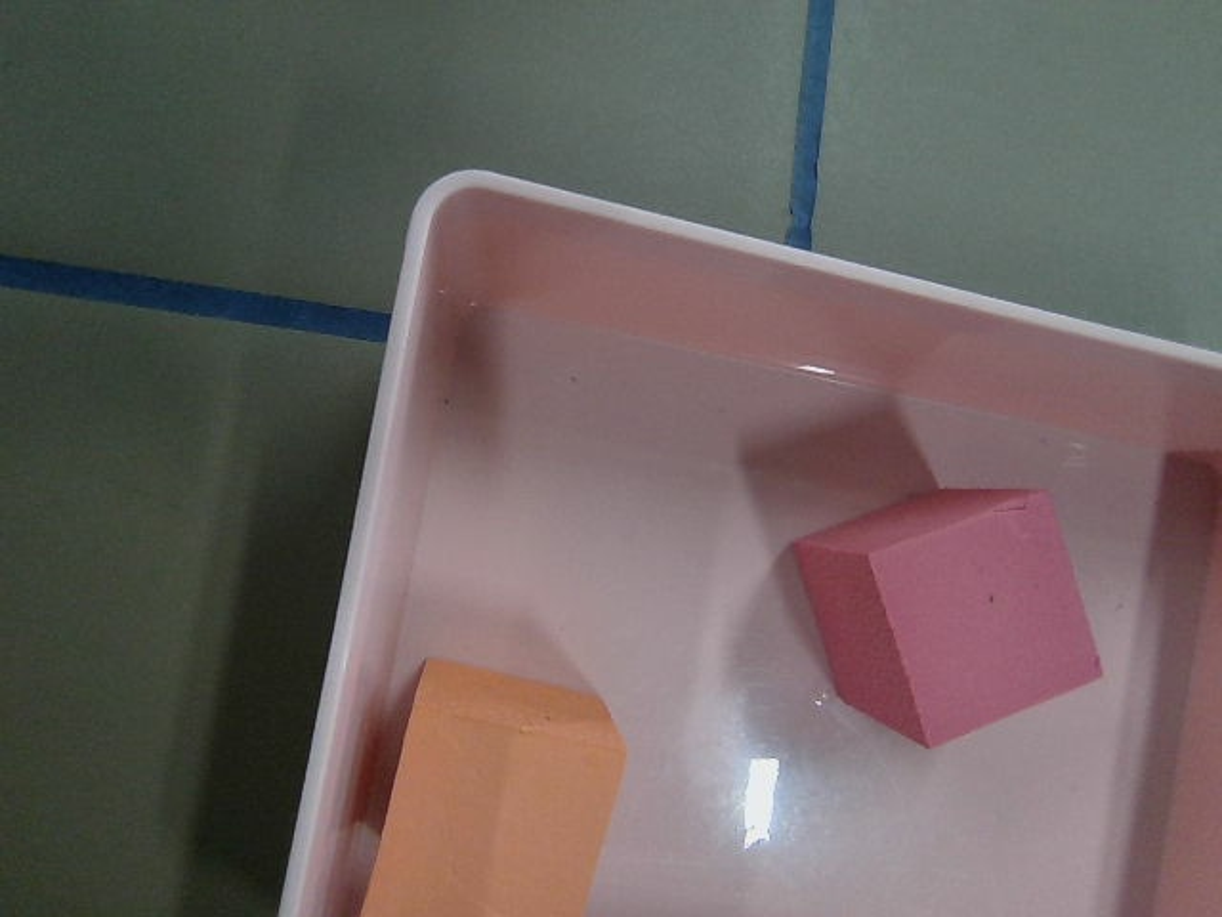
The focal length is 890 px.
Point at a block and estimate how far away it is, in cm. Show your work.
Location: (944, 593)
Opposite edges: (827, 652), (1073, 575)
Size in pixels = sqrt((1073 - 827)**2 + (652 - 575)**2) = 258 px
Physical size ~ 8.3 cm
Distance from the camera = focal length * physical size / size in pixels = 890 * 8.3 / 258 = 28.6 cm
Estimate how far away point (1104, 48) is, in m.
0.349
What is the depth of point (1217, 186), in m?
0.357
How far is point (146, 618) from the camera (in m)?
0.286
